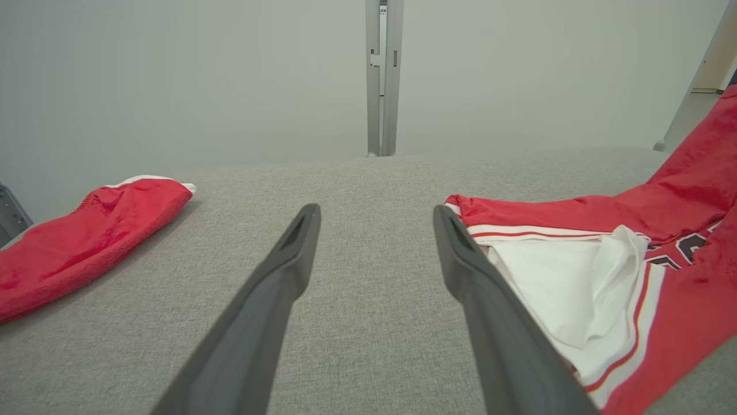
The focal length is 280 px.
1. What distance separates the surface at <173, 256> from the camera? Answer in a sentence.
The z-distance from the camera to the surface at <173, 256> is 27 cm.
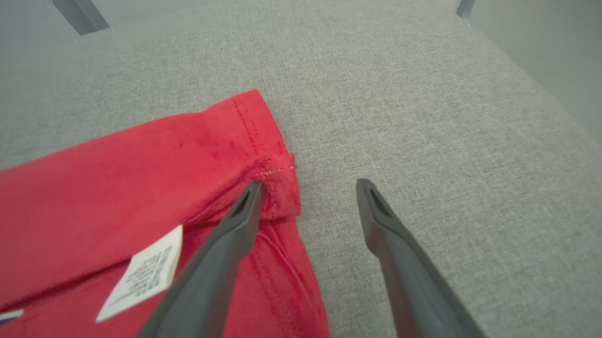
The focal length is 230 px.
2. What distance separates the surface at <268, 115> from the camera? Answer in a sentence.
The z-distance from the camera to the surface at <268, 115> is 14 cm.
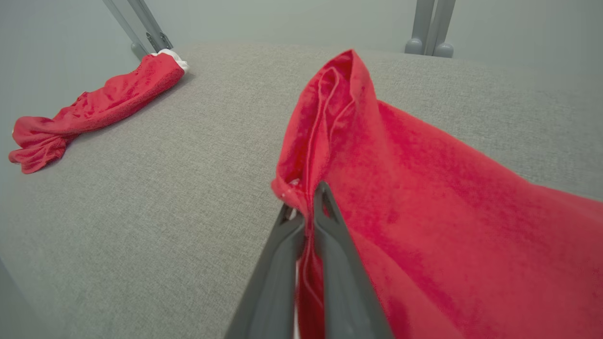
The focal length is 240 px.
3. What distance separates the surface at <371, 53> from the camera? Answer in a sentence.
The z-distance from the camera to the surface at <371, 53> is 36 cm.
